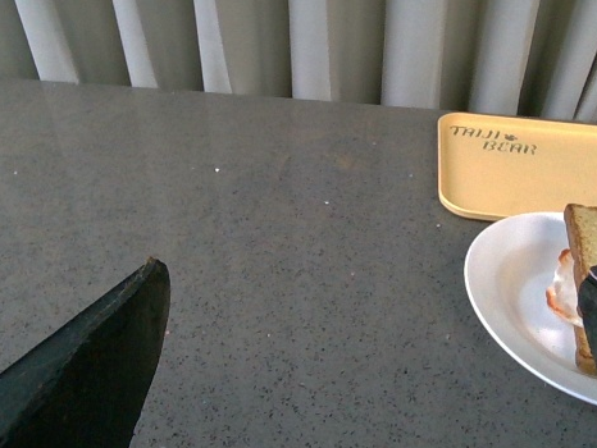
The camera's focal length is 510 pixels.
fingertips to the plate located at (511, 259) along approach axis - 26.2 centimetres
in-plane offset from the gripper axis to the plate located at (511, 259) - Right 15.1 centimetres / down 21.4 centimetres
